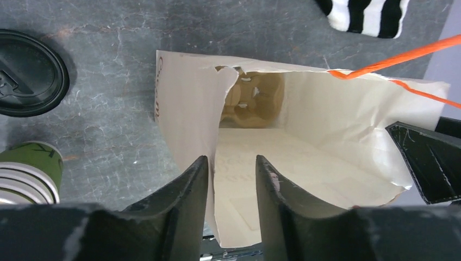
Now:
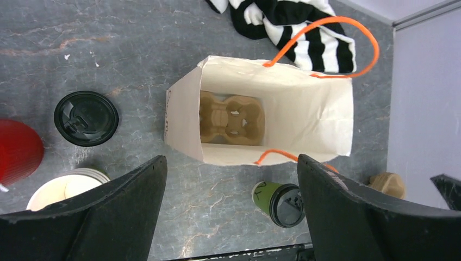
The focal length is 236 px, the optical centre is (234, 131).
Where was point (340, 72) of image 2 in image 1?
[380, 37]
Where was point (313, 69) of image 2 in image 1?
[349, 30]
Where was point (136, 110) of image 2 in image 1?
[98, 64]
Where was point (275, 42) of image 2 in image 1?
out of view
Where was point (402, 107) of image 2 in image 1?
hidden
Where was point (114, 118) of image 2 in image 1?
[63, 75]
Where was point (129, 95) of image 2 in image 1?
[88, 41]
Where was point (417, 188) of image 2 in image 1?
hidden
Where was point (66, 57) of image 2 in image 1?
out of view
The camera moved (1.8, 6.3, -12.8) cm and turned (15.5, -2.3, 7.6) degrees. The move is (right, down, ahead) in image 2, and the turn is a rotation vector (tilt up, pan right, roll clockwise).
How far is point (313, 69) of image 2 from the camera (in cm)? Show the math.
Same point in image 1: (349, 30)
Lens distortion: small
Corrected for the turn = (349, 30) rotated by (-15.5, 2.3, -7.6) degrees = (342, 84)
Parallax in x = 342 - 313 = 29 px
Pixels from centre = 342 - 234 = 108 px
Depth = (focal length · move right - pixels from centre · move ahead) / parallax = (236 · 1.8 - 108 · (-12.8)) / 29 = (424.8 - (-1382.4)) / 29 = 1807.2 / 29 = 62.3 cm
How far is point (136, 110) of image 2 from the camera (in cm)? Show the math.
Same point in image 1: (98, 64)
Lens distortion: small
Corrected for the turn = (98, 64) rotated by (-15.5, 2.3, -7.6) degrees = (111, 147)
Parallax in y = 147 - 110 = 37 px
Pixels from centre = 147 - 131 = 16 px
Depth = (focal length · move down - pixels from centre · move ahead) / parallax = (236 · 6.3 - 16 · (-12.8)) / 37 = (1486.8 - (-204.8)) / 37 = 1691.6 / 37 = 45.7 cm
